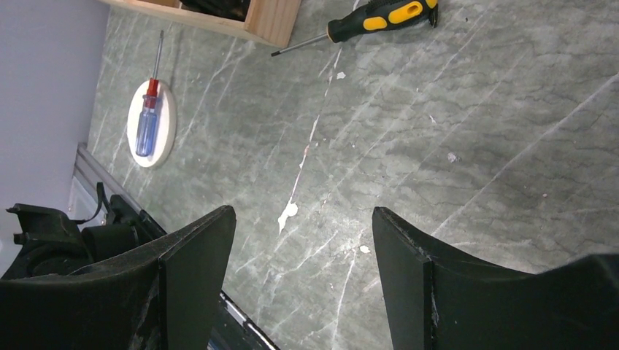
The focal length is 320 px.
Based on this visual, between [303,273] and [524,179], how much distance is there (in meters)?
0.187

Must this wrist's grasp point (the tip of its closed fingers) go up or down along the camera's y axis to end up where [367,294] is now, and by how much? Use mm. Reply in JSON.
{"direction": "down", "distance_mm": 76}

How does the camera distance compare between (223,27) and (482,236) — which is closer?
(482,236)

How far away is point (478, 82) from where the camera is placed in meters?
0.201

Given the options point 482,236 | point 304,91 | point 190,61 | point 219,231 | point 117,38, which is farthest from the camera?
point 117,38

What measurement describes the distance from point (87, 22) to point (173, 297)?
2.095ft

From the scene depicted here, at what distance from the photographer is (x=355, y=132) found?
254 millimetres

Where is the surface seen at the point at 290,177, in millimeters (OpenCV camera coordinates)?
(-23, 4, 295)

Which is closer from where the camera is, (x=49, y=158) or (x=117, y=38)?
(x=117, y=38)

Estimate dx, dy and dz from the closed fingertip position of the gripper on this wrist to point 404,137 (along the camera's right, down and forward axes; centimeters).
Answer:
(7.1, -4.5, 8.1)

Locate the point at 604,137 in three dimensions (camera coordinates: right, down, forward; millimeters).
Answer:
(152, -19, 165)

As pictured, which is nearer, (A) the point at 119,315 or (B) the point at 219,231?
(A) the point at 119,315

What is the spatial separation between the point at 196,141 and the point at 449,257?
355 millimetres

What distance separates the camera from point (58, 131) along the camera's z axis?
1.877ft

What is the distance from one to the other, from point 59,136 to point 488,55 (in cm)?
69.4

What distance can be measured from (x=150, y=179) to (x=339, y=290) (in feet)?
1.082

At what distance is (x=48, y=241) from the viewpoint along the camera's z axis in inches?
13.48

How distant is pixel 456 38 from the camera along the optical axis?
0.209m

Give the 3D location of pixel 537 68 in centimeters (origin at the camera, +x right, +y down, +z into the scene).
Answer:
(13.0, -6.1, 18.3)

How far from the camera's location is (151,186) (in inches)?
17.64

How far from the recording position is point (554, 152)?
177 millimetres

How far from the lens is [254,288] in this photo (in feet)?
1.052

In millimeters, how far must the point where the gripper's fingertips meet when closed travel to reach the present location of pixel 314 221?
130

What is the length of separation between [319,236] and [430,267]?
201 millimetres

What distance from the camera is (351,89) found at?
25.7 centimetres

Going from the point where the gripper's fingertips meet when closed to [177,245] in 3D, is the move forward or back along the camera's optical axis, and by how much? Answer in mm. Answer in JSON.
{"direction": "back", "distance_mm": 55}

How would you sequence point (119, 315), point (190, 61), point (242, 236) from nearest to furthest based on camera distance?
point (119, 315), point (242, 236), point (190, 61)
